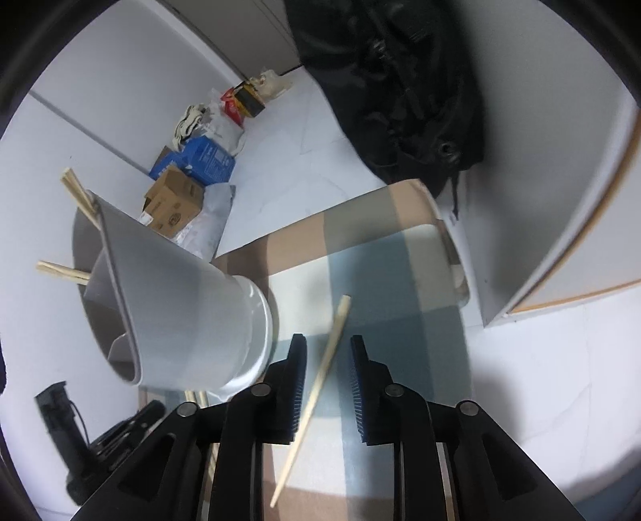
the black bag at pixel (x=400, y=88) z distance from camera (millimeters) ... 147
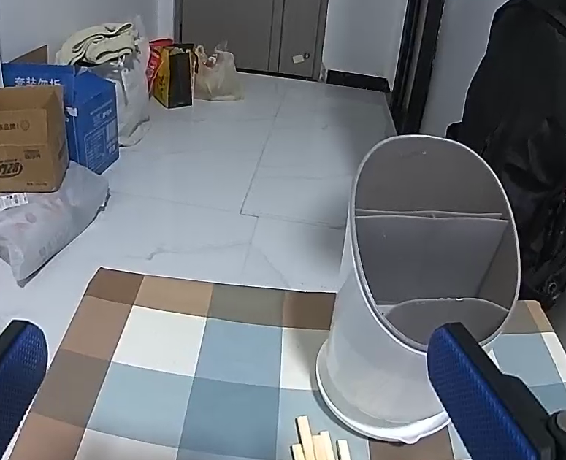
point (x=238, y=376) z distance from camera (millimeters) ... 316
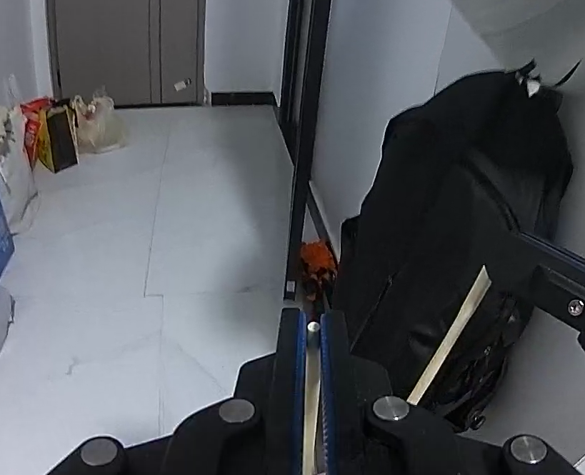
point (x=255, y=110) z distance from camera (millimeters) ... 2259
